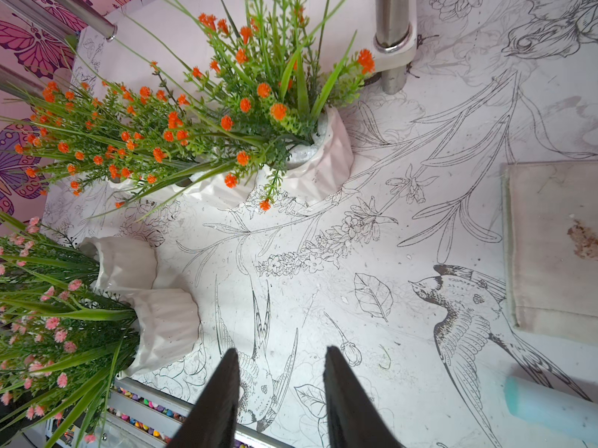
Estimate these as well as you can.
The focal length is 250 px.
- Is the beige cloth at 575,206 right of the gripper or left of it?
- right
- If I want the jaws centered on the beige cloth at 575,206 vertically in the wrist view, how far up or down do I go?
- up 9 mm
- Is the pink plant at 54,321 beyond where the jaws end up after a 36 mm advance along their pointing direction? Answer yes or no.
- yes
- Test item: indicate whether the pink plant at 54,321 is located left or right of the gripper.
- left
